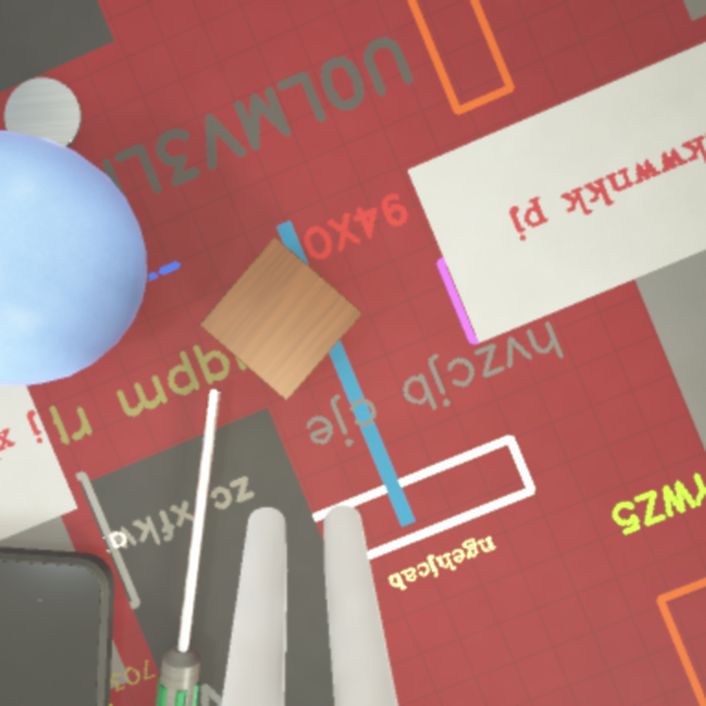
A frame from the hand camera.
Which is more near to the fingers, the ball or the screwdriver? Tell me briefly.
The nearer one: the screwdriver.

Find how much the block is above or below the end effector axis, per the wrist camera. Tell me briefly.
Jog 54 mm up.

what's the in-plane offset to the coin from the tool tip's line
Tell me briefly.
The offset is 82 mm to the left and 112 mm up.

